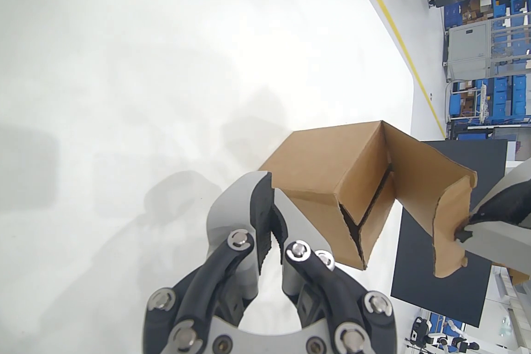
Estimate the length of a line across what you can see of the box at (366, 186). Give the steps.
True size ~ 10.5 cm
Opposite edges: (356, 268), (375, 122)
Size in the image = sqrt((375 - 356)**2 + (268 - 122)**2) = 147 px
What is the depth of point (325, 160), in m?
0.15
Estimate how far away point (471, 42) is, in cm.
426.9
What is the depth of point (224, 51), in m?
0.15
